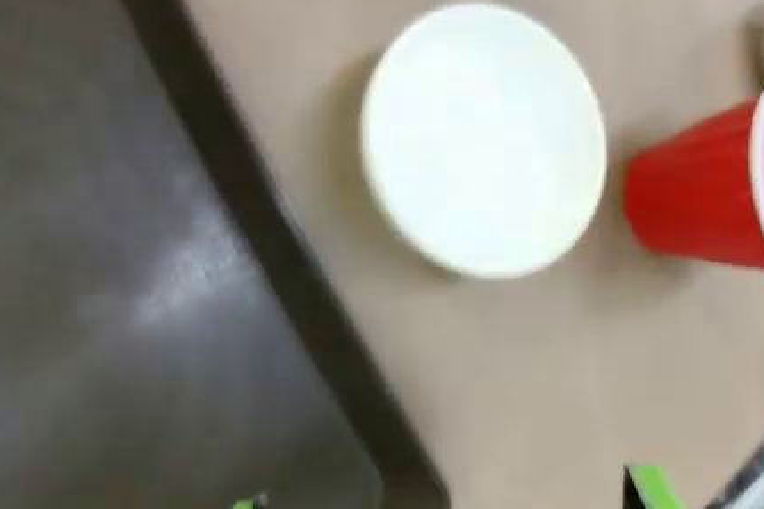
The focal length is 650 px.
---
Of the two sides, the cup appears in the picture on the right.
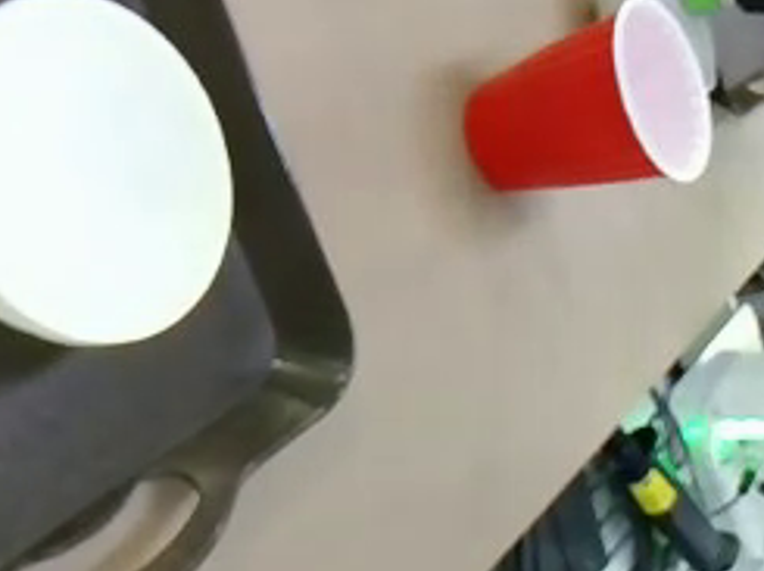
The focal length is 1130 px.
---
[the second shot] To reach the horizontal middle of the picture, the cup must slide left.
